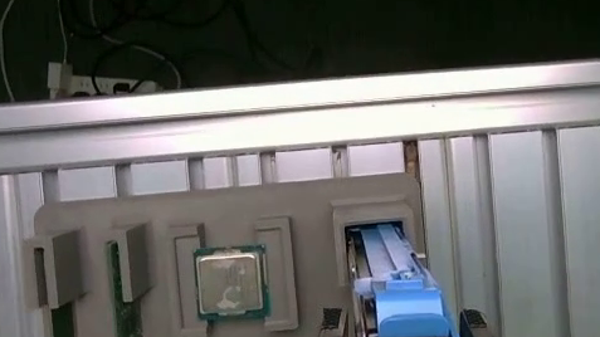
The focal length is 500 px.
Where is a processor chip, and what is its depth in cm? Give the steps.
Location: (232, 284)
Edge pixels: (196, 285), (264, 280)
Span in the image = sqrt((264 - 196)**2 + (285 - 280)**2) = 68 px
Actual span ~ 3.5 cm
Depth = focal length * actual span / span in the image = 500 * 3.5 / 68 = 25.7 cm
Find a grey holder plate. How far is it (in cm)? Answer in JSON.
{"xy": [164, 233], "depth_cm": 26.1}
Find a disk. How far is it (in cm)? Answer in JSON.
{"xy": [408, 335], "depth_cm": 12.5}
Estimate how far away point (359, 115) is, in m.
0.28
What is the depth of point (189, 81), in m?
1.09
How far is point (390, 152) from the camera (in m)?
0.28
